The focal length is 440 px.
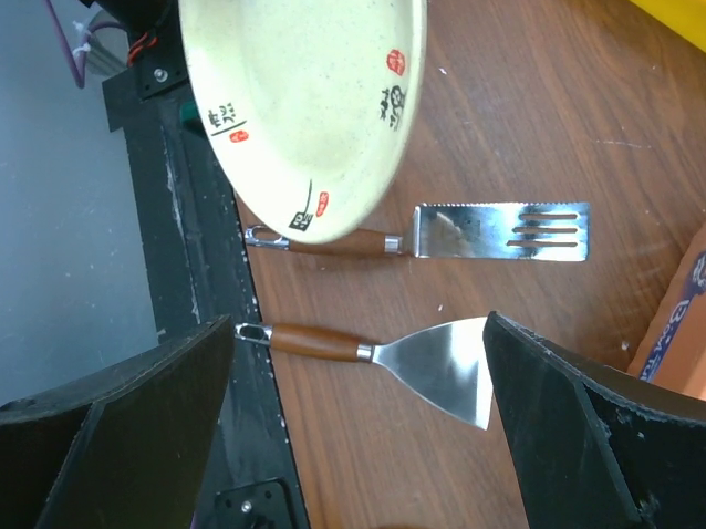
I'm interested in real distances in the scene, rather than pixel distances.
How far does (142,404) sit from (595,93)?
395 millimetres

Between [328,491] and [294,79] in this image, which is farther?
[328,491]

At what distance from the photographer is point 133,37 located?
1.598 ft

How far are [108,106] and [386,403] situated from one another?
0.444 metres

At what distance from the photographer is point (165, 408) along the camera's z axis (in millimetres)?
98

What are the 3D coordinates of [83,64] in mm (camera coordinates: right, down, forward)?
(-315, -234, 514)

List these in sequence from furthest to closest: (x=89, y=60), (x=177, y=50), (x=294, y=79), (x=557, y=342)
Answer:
(x=89, y=60) > (x=177, y=50) > (x=557, y=342) > (x=294, y=79)

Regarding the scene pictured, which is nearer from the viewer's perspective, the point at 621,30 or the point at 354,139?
the point at 354,139

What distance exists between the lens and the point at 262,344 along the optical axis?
1.251 feet

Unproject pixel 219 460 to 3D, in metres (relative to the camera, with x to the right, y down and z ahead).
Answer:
(-0.122, 0.180, 0.396)

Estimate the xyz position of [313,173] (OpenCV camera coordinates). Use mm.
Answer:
(-17, -40, 191)

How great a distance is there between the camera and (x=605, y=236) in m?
0.333

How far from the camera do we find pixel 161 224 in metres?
0.451

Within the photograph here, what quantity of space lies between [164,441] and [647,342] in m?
0.296

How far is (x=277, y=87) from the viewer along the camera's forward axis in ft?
0.651

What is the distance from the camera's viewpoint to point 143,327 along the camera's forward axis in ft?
1.440

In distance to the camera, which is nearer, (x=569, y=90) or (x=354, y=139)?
(x=354, y=139)

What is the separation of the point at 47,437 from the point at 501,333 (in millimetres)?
112

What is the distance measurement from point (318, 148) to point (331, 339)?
0.704 feet

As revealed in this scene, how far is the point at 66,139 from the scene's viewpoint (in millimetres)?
507

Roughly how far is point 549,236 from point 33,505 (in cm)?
35.3

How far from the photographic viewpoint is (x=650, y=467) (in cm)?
6.3

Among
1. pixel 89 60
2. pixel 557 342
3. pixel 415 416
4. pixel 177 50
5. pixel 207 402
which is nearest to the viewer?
pixel 207 402
